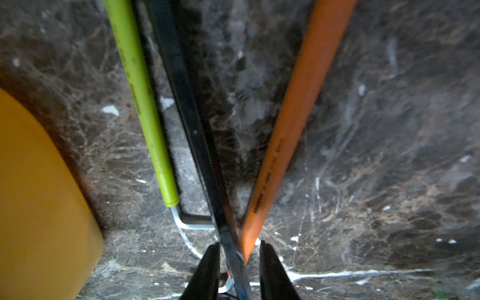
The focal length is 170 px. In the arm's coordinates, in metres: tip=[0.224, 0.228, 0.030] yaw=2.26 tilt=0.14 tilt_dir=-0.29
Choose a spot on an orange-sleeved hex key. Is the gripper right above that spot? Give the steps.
Orange-sleeved hex key: pixel (332, 11)
Spot straight below the gripper: (238, 248)
Gap right in the image ≈ 0.026 m
Gap up in the image ≈ 0.101 m
Image right, in the arm's axes = (cos(yaw), sin(yaw)) = (cos(2.26), sin(2.26)) = (-0.636, 0.772)
Image up, in the arm's axes = (-sin(yaw), cos(yaw)) = (-0.772, -0.636)
Move = gap right * image right + gap up * image up = 0.026 * (-0.636, 0.772) + 0.101 * (-0.772, -0.636) = (-0.095, -0.044) m
Target = tip + move = (0.224, 0.228) + (-0.095, -0.044) = (0.129, 0.184) m
Distance to move = sqrt((-0.095)^2 + (-0.044)^2) = 0.105 m
Lined up (within 0.02 m)? 0.105 >= 0.02, so no
